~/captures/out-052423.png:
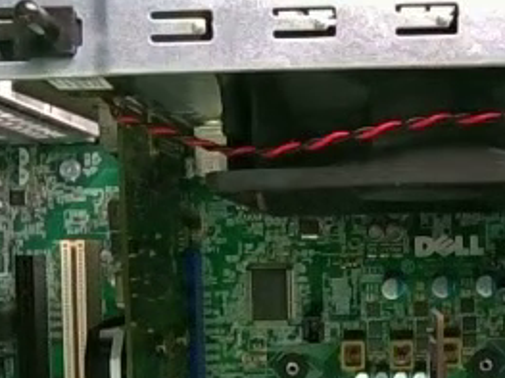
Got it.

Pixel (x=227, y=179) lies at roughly 16 centimetres from the camera.
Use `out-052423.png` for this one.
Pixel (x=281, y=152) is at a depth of 15 centimetres.
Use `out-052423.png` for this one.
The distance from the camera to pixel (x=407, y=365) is 28 centimetres.
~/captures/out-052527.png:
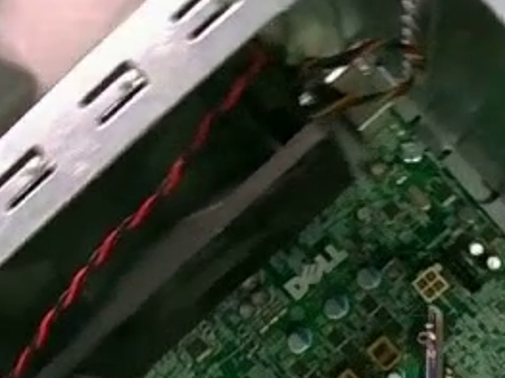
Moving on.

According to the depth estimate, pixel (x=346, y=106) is 25 centimetres from the camera.
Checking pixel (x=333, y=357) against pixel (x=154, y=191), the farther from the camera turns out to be pixel (x=333, y=357).
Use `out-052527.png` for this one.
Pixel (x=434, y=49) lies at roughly 21 centimetres from the camera.
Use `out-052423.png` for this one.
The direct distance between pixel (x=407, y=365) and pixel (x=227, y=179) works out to 15 centimetres.
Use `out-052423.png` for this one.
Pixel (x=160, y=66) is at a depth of 15 centimetres.
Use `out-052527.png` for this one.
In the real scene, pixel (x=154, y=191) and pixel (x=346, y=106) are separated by 11 centimetres, point to point.
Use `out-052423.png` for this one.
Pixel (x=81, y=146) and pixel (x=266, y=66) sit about 19 centimetres from each other.
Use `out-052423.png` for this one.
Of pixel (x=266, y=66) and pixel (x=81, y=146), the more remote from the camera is pixel (x=81, y=146).
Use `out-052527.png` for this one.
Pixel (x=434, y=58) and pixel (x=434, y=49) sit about 1 centimetre from each other.
